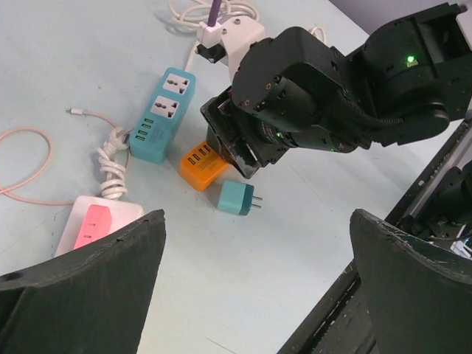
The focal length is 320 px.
Left or right: which way must the jaws travel to line up with the teal power strip?
Options: left | right
-> left
Left/right offset of the pink switch with respect to the end effector?
Options: 6.4 inches left | 6.4 inches right
-> 6.4 inches left
How long is a straight line from the fingertips to the plug at <237, 195>?
Options: 11.4 inches | 6.2 inches
-> 11.4 inches
